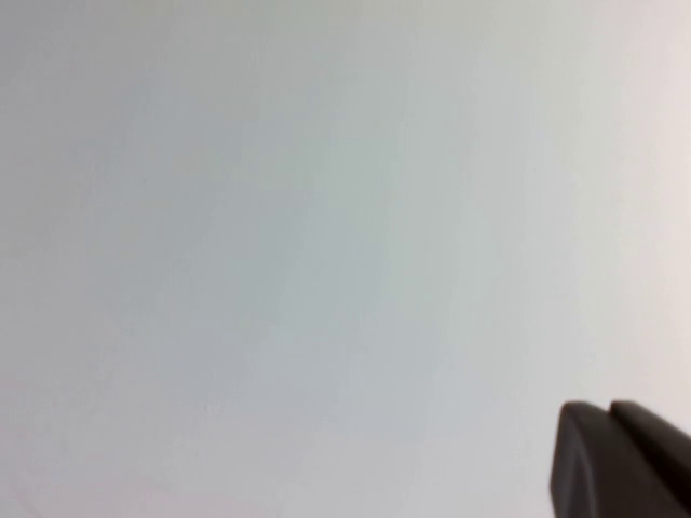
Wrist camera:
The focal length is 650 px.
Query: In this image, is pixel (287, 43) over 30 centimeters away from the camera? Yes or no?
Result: yes
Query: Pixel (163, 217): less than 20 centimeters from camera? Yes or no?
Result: no
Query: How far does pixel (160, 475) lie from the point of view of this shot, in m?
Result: roughly 0.558 meters
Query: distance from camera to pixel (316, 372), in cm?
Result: roughly 55.7 centimeters
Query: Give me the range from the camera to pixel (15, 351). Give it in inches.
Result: roughly 21.5 inches
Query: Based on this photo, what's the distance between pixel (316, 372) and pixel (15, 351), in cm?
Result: roughly 25.0 centimeters
